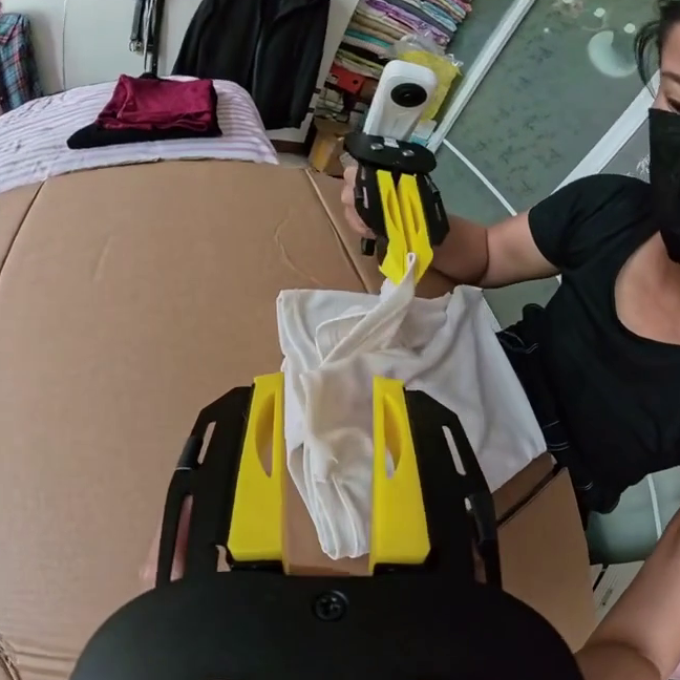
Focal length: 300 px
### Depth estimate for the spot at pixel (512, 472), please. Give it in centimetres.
Roughly 37 cm.

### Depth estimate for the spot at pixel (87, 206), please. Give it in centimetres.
Roughly 36 cm.

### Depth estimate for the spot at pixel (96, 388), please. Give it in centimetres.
Roughly 25 cm.

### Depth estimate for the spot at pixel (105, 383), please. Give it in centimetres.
Roughly 25 cm.

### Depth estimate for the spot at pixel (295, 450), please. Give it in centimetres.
Roughly 28 cm.

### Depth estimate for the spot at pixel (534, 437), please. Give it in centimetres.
Roughly 42 cm.

